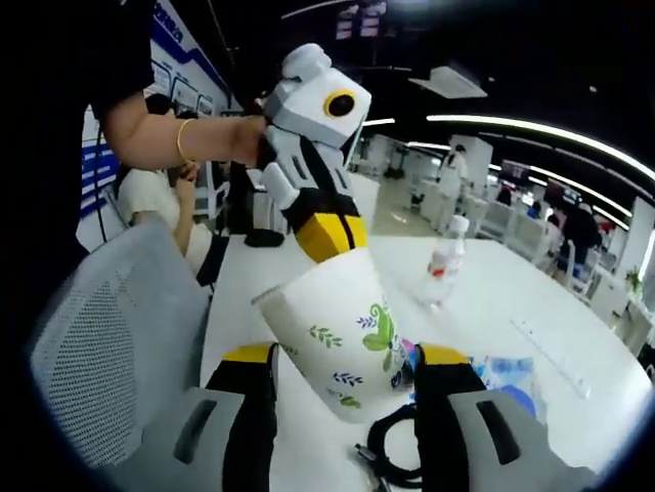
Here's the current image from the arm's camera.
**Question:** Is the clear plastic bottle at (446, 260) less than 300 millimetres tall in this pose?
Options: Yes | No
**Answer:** Yes

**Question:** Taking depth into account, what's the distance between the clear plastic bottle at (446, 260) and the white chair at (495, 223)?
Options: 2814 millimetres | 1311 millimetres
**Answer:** 2814 millimetres

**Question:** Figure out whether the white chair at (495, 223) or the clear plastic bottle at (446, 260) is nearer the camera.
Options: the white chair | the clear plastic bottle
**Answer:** the clear plastic bottle

